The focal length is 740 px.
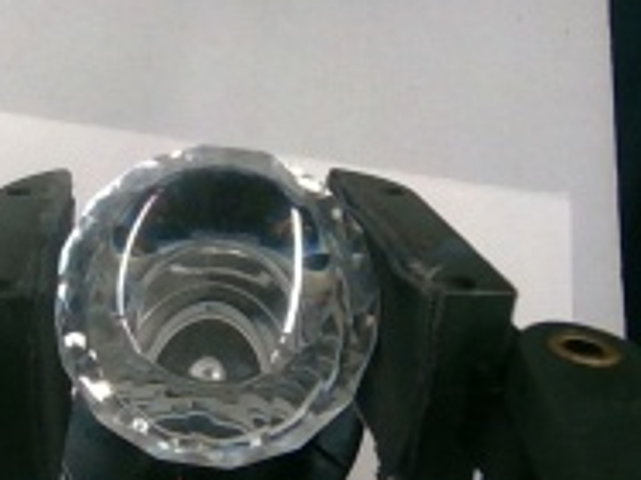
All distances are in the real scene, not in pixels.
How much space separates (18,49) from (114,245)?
0.08 metres

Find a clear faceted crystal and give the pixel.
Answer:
(214, 286)

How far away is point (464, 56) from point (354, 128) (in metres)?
0.03

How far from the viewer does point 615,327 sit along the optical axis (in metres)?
0.15

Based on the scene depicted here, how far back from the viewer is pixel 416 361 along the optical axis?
0.287 feet

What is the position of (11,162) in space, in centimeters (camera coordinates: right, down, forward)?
(-6.3, -1.6, 14.5)

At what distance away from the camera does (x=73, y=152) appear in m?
0.15

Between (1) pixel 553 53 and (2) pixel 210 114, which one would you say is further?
(1) pixel 553 53

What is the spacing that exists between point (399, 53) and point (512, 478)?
113 mm

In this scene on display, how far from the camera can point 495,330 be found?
0.284 feet

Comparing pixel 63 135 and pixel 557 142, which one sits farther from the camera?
pixel 557 142

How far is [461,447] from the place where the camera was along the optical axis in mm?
90

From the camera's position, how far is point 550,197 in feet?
0.54

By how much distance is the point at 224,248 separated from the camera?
0.335ft

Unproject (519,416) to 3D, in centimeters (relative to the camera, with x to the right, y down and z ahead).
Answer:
(1.9, 1.8, 7.9)

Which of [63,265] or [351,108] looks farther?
[351,108]

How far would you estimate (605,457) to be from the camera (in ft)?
0.22
